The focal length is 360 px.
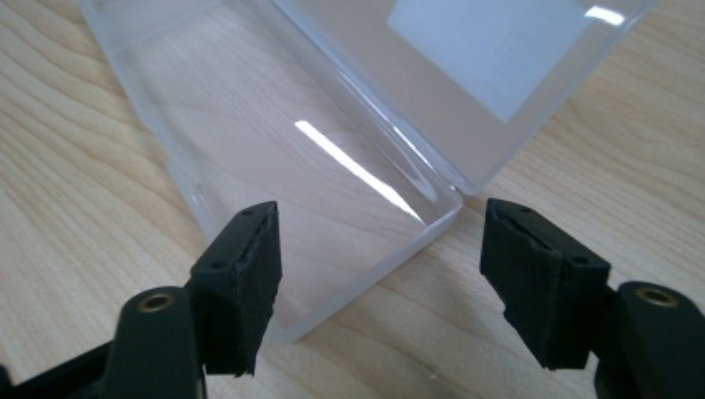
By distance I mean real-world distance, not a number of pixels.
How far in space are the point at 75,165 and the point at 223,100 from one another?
0.066 metres

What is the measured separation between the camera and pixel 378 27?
0.173 meters

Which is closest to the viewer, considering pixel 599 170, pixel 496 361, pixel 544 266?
pixel 544 266

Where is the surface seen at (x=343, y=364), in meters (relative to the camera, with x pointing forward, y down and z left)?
(0.111, 0.051, 0.003)

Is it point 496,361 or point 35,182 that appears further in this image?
point 35,182

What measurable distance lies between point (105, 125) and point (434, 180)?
0.143 meters

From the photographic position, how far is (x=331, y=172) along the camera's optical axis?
141 mm

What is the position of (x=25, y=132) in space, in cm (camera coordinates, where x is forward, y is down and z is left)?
(15.9, -3.0, 14.4)

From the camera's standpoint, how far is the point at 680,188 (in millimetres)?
128

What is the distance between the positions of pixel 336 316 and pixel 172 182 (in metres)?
0.085

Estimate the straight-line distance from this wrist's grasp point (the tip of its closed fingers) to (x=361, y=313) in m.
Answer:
0.031

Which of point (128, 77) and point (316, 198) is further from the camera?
point (128, 77)

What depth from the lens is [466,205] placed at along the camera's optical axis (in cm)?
13.1

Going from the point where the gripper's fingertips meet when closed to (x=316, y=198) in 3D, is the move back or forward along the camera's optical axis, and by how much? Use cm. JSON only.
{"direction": "forward", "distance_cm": 2.4}

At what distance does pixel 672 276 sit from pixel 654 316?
0.080 m

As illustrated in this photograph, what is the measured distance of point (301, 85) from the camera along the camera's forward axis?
160 millimetres

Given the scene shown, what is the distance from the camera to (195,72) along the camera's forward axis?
16.8cm

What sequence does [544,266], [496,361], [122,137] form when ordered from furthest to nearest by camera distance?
[122,137] > [496,361] > [544,266]

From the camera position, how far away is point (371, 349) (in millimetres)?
112

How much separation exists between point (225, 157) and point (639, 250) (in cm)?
15.4

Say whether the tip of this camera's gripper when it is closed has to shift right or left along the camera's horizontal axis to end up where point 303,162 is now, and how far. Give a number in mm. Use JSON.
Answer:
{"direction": "left", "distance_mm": 28}

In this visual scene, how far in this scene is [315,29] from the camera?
0.576 feet

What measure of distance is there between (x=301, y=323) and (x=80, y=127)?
13.3 cm

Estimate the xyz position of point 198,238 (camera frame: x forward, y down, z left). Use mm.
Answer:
(132, 14, 56)

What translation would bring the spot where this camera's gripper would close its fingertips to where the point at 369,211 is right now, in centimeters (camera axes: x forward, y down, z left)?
(2.0, -0.2, 0.2)

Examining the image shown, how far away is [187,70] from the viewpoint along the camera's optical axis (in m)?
0.169
